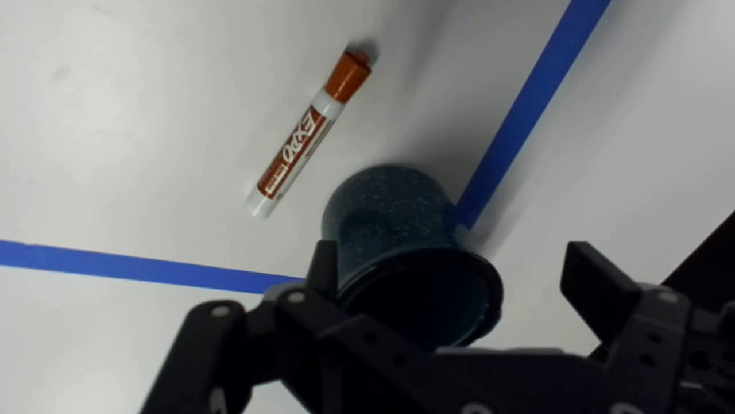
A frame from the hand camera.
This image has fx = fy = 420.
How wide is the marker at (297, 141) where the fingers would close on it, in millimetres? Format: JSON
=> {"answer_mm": 18}
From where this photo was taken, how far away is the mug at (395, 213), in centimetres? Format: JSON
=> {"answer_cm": 24.1}
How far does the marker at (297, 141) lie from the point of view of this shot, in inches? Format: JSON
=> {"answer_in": 9.8}
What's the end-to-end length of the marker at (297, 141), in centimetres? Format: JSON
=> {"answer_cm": 12.5}
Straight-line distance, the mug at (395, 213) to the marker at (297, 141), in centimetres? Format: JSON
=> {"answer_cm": 7.3}
